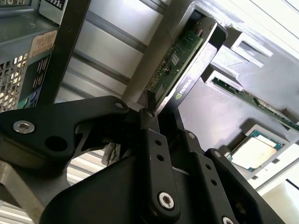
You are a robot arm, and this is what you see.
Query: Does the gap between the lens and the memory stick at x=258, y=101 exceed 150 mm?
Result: Yes.
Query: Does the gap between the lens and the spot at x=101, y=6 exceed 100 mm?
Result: Yes.
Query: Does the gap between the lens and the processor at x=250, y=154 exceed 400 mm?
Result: No.
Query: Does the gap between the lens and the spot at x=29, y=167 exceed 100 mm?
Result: No.
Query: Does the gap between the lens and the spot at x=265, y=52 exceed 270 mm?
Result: No.
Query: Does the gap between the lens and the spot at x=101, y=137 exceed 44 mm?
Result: Yes.
